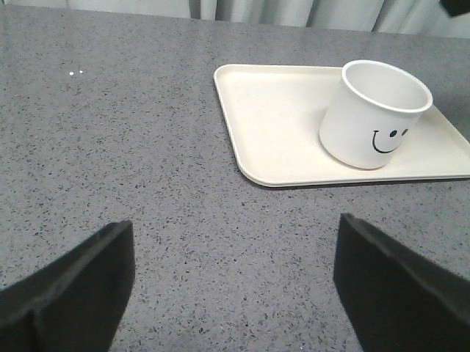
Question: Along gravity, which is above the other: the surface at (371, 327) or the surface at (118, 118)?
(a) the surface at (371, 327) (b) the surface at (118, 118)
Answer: a

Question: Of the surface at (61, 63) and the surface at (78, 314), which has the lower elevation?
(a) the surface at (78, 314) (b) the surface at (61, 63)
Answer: b

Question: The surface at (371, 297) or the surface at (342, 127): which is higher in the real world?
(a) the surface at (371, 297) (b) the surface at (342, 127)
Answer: a

